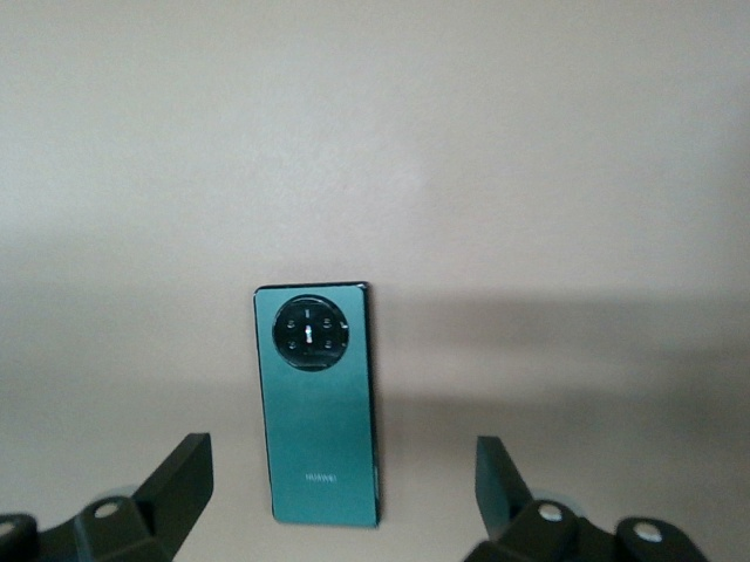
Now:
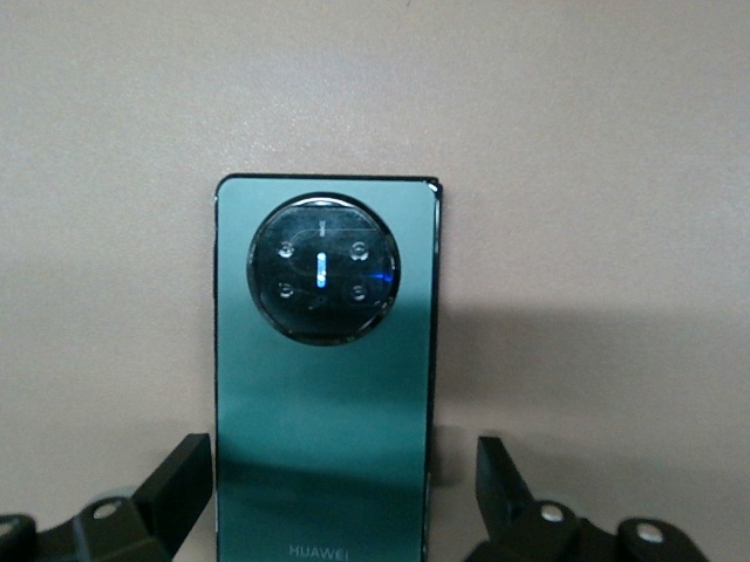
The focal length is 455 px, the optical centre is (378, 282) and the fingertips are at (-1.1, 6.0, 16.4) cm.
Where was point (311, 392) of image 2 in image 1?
[309, 394]
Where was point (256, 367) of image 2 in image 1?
[280, 383]
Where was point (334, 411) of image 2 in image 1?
[321, 403]
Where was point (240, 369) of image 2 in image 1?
[273, 385]
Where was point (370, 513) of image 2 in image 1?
[345, 455]
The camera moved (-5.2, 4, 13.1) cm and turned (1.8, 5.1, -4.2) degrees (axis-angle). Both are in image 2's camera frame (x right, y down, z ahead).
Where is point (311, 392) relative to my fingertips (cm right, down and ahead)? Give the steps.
In image 1: (309, 394)
Lens distortion: small
Corrected for the turn = (309, 394) rotated by (-1.8, -5.1, 4.2) degrees = (257, 404)
Parallax in x = 257 - 311 = -54 px
Pixels from centre = 257 - 378 = -121 px
Depth = (focal length · move right - pixels from centre · move ahead) / parallax = (455 · (-5.2) - (-121) · 13.1) / (-54) = (-2366 - (-1585.1)) / (-54) = -780.9 / (-54) = 14.5 cm
Right of the camera = (x - centre x) · depth / focal length = (311 - 378) · 14.5 / 455 = -2.1 cm
Down from the camera = (y - centre y) · depth / focal length = (392 - 282) · 14.5 / 455 = 3.5 cm
Offset = (right, down, depth) - fingertips = (-2.1, 3.5, 14.5) - (-1.1, 6.0, 16.4) = (-1.0, -2.5, -1.9) cm
Between the fingers? no
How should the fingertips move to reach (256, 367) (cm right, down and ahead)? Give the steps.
In image 1: (280, 383)
Lens distortion: small, but the parallax is too slight for a reliable depth
Depth by eye ≈ 14.4 cm
Right of the camera = (x - centre x) · depth / focal length = (256 - 378) · 14.4 / 455 = -3.9 cm
Down from the camera = (y - centre y) · depth / focal length = (367 - 282) · 14.4 / 455 = 2.7 cm
Offset = (right, down, depth) - fingertips = (-3.9, 2.7, 14.4) - (-1.1, 6.0, 16.4) = (-2.8, -3.3, -2.0) cm
Between the fingers? no
